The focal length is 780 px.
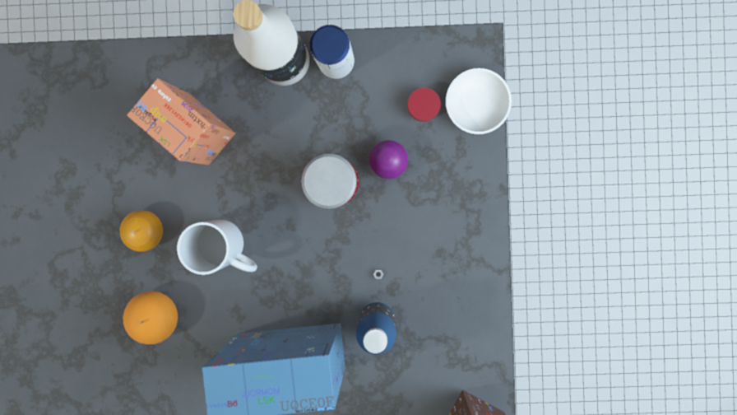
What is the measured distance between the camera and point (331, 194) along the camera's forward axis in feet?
3.430

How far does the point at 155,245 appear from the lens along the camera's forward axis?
3.733 feet

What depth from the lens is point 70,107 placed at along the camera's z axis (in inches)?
45.78

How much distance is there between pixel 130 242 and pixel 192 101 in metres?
0.222

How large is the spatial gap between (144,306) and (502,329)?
0.522 metres

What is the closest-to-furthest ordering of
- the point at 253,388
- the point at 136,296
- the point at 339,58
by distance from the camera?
the point at 253,388
the point at 339,58
the point at 136,296

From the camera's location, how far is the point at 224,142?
3.734ft

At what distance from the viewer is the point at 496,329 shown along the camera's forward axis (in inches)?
45.42

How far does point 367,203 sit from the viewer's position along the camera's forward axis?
3.788 feet

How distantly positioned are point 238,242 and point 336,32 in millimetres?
334

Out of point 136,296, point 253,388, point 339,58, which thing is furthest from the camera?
point 136,296

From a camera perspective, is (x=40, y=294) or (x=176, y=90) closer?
(x=176, y=90)

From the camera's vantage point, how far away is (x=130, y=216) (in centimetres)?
111.7

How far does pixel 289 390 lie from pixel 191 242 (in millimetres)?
296

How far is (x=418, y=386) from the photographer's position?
1159 millimetres

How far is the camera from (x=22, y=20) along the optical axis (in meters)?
1.872

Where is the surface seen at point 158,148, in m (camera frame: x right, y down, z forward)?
(-0.314, -0.088, 1.161)

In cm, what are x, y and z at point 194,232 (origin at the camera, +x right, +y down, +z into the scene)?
(-25.0, 3.6, 111.6)

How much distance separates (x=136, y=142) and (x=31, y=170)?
0.164 meters

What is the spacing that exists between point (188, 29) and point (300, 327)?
3.231 ft

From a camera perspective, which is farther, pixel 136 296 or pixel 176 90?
pixel 136 296

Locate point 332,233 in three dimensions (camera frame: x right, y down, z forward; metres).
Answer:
(-0.053, 0.039, 1.157)
